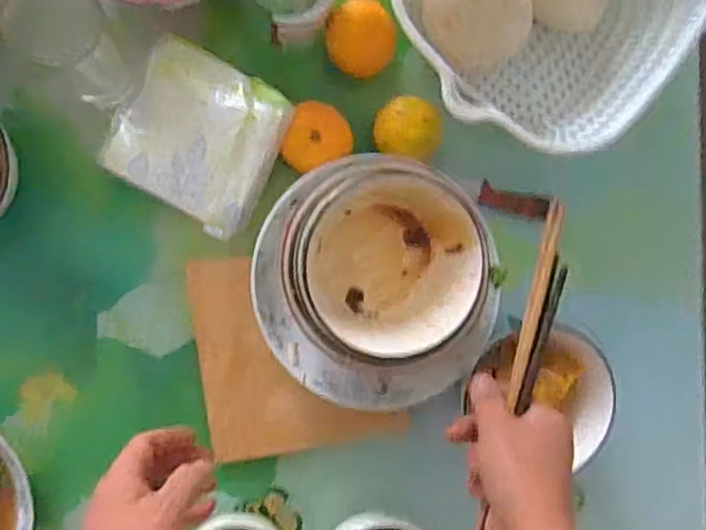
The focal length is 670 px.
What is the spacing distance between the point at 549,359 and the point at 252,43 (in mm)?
358

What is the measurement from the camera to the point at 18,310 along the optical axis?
1.828 ft

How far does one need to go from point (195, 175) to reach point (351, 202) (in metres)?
0.126

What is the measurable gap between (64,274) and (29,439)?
0.139m

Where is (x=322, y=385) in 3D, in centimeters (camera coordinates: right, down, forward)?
(-2.3, 9.6, 52.7)

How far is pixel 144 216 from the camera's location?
554mm

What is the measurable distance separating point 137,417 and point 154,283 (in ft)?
0.372

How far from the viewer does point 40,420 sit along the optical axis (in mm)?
557

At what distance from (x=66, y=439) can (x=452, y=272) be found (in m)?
0.345

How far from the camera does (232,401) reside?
565 mm

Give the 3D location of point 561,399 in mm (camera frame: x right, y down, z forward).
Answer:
(173, 111, 546)

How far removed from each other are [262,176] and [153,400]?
0.210 metres

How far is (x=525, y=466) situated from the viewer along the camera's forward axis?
39.5 cm

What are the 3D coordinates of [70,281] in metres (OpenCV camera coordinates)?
(-0.232, 0.014, 0.559)

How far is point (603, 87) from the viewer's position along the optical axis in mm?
572

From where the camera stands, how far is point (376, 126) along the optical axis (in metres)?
0.563

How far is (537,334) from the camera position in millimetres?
435

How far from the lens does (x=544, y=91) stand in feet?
1.943
